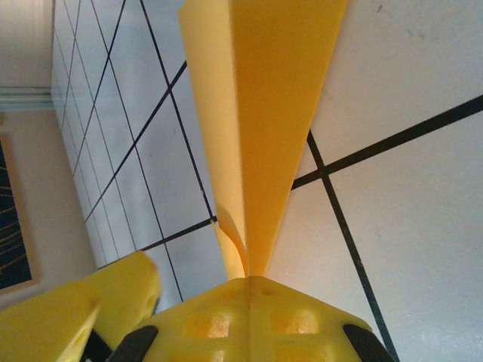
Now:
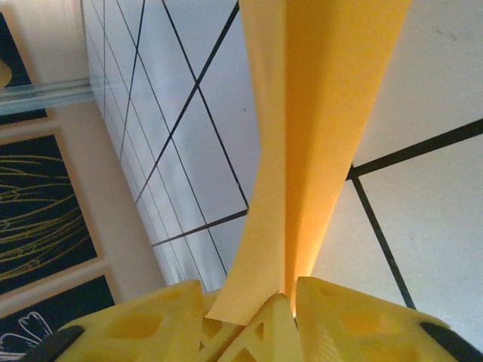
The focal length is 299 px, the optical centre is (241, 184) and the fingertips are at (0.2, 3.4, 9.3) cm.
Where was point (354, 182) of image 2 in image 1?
[324, 181]
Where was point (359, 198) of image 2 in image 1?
[328, 197]
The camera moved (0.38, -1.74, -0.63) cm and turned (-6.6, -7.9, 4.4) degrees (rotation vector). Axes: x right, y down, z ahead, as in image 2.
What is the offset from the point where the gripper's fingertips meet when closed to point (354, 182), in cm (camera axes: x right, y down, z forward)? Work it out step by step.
Same point in image 1: (324, 181)
Lens distortion: small
With the camera's turn undone = (324, 181) rotated by (6.6, 7.9, -4.4) degrees = (370, 137)
Parallax in y = 137 − 182 = -45 px
Pixels from centre = 137 − 184 = -47 px
Depth = (focal length × move down − pixels from centre × move ahead) / parallax = (299 × (-1.74) − (-47) × (-0.63)) / (-45) = (-520.26 − 29.61) / (-45) = -549.87 / (-45) = 12.2 cm
Right of the camera = (x − centre x) × depth / focal length = (354 − 241) × 12.2 / 299 = 4.6 cm
Down from the camera = (y − centre y) × depth / focal length = (182 − 184) × 12.2 / 299 = -0.1 cm
From the fingertips = (right, down, depth) − fingertips = (4.6, -0.1, 12.2) − (0.2, 3.4, 9.3) = (4.4, -3.5, 2.9) cm
Between the fingers? no
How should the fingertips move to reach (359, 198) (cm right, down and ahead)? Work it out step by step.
Same point in image 1: (328, 197)
Lens distortion: small
With the camera's turn undone = (328, 197) rotated by (6.6, 7.9, -4.4) degrees = (375, 154)
Parallax in y = 154 − 198 = -44 px
Pixels from centre = 154 − 184 = -30 px
Depth = (focal length × move down − pixels from centre × move ahead) / parallax = (299 × (-1.74) − (-30) × (-0.63)) / (-44) = (-520.26 − 18.9) / (-44) = -539.16 / (-44) = 12.3 cm
Right of the camera = (x − centre x) × depth / focal length = (359 − 241) × 12.3 / 299 = 4.9 cm
Down from the camera = (y − centre y) × depth / focal length = (198 − 184) × 12.3 / 299 = 0.6 cm
From the fingertips = (right, down, depth) − fingertips = (4.9, 0.6, 12.3) − (0.2, 3.4, 9.3) = (4.7, -2.8, 3.0) cm
Between the fingers? no
